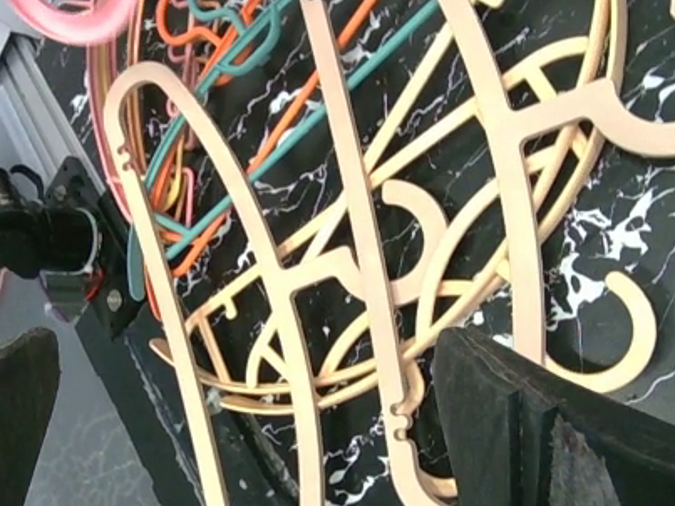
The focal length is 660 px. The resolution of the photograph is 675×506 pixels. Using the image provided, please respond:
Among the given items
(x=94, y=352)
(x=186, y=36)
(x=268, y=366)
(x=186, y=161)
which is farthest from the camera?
(x=94, y=352)

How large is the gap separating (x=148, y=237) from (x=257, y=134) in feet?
0.383

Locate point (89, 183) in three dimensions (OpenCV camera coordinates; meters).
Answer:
(-0.250, -0.070, 0.647)

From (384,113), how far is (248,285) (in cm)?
16.1

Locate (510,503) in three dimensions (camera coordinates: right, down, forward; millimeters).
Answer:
(27, 40, 107)

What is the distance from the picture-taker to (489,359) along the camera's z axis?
0.391 feet

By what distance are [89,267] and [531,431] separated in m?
0.578

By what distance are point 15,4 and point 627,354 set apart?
0.378 m

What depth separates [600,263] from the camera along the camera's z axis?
36.4 cm

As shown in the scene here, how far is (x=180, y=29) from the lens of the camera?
562mm

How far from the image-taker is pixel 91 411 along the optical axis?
0.625 meters

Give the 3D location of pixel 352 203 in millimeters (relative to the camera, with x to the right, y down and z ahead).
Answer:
(9, -31, 414)

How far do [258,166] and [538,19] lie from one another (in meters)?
0.204

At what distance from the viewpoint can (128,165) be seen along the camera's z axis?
51.5 centimetres

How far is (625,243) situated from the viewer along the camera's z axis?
0.357 m

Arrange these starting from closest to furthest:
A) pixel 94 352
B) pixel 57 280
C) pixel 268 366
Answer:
pixel 268 366
pixel 94 352
pixel 57 280

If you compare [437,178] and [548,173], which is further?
[437,178]

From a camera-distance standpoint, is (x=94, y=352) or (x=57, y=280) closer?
(x=94, y=352)

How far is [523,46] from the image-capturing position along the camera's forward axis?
15.63 inches

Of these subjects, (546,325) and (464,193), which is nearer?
(546,325)

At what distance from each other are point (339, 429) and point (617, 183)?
0.234 m

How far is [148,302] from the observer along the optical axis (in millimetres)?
583

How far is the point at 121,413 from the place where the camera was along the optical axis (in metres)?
0.597
